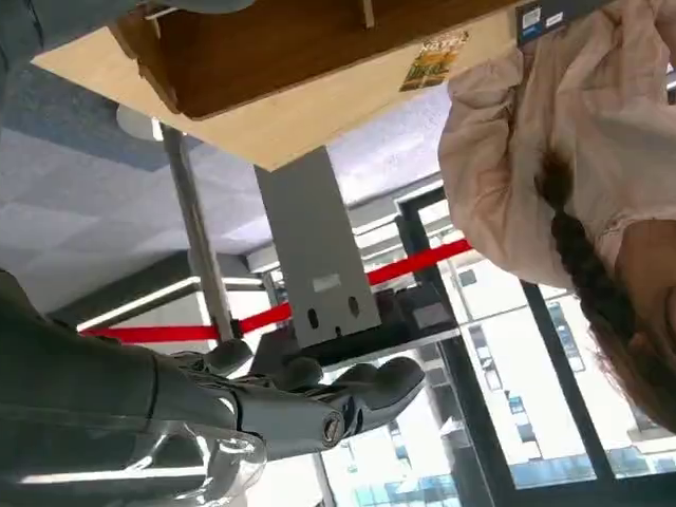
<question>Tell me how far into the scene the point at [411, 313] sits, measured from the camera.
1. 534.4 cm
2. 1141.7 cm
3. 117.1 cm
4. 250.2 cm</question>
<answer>3</answer>
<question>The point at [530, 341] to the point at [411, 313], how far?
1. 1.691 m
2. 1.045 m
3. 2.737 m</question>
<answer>3</answer>
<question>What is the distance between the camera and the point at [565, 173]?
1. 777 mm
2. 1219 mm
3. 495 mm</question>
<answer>1</answer>
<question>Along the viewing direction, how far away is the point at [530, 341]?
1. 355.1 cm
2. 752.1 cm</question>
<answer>1</answer>
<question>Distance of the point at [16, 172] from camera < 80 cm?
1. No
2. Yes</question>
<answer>1</answer>
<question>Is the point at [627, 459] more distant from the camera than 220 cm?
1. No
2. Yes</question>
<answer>2</answer>
